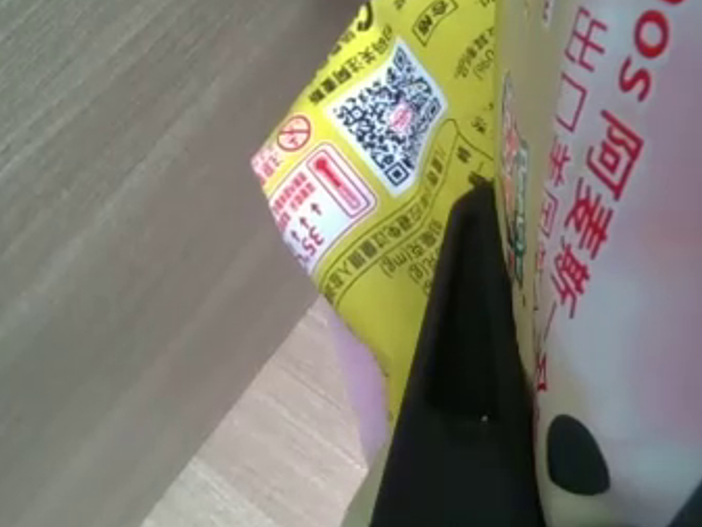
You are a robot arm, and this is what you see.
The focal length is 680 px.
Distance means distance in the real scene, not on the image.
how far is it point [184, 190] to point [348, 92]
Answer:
About 22.4 cm.
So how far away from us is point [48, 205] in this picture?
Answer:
About 29.8 cm.
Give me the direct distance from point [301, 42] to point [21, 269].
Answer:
About 16.9 cm.
